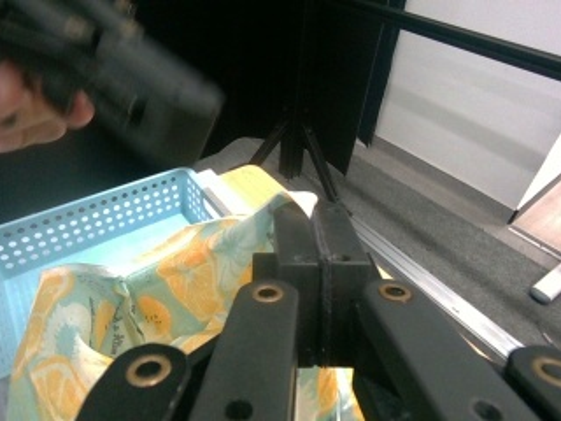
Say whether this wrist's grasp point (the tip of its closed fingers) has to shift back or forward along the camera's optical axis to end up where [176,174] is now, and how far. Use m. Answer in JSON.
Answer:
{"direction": "forward", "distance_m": 0.458}

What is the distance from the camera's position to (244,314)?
0.065 meters

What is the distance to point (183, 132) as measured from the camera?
4.37 inches

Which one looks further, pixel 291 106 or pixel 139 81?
pixel 291 106

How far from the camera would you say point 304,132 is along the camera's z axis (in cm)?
161.2

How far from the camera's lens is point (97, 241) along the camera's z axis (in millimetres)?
548

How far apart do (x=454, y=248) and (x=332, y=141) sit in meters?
0.644

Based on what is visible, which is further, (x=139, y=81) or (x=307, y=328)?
(x=139, y=81)

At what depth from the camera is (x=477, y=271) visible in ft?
4.655

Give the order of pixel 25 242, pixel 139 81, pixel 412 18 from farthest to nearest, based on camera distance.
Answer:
pixel 412 18 > pixel 25 242 > pixel 139 81

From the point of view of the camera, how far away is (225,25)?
1323 mm

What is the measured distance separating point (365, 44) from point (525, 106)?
0.661 meters

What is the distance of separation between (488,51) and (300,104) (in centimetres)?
77.3

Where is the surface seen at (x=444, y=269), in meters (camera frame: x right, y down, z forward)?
(0.606, 0.217, 1.419)

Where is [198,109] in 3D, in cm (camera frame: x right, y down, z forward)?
(-2.4, -2.9, 10.9)

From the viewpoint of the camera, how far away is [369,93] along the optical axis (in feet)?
6.284

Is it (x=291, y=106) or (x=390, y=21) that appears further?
(x=291, y=106)

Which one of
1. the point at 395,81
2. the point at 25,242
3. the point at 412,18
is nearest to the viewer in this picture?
the point at 25,242

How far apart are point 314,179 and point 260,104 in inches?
17.39

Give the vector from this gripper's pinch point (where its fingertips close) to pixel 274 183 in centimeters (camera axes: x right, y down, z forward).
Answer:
(-1.9, -5.8, 61.2)

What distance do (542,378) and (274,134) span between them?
1.590 meters

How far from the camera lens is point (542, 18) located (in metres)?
1.198

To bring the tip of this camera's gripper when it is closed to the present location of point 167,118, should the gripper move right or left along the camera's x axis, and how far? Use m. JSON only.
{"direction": "left", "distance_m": 0.038}

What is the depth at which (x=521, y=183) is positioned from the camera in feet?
5.006

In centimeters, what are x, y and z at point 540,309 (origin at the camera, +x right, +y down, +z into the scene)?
(88.5, 33.7, 130.6)

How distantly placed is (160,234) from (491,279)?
4.173 feet

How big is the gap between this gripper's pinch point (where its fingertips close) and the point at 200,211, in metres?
0.470
